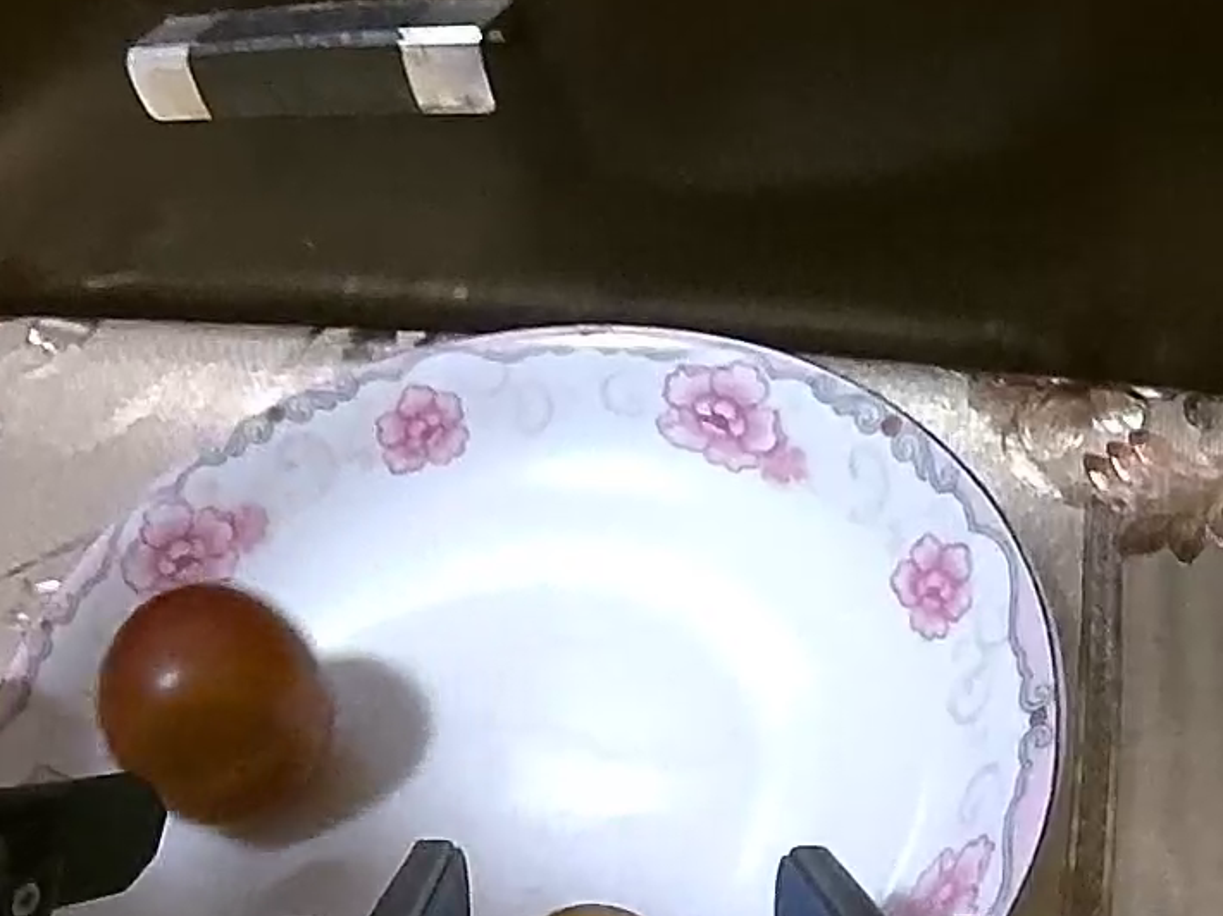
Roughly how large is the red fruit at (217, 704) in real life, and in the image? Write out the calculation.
Physical size: about 4.1 cm
Opposite edges: (217, 584), (217, 832)
Size in pixels = 832 - 584 = 248 px
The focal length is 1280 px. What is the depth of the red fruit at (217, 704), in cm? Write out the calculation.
Depth = focal length * physical size / size in pixels = 1280 * 4.1 / 248 = 21.2 cm
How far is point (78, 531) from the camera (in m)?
0.28
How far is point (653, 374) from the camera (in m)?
0.25
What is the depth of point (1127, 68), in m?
0.21
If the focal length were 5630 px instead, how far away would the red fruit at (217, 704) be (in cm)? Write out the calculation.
Depth = focal length * physical size / size in pixels = 5630 * 4.1 / 248 = 93.1 cm
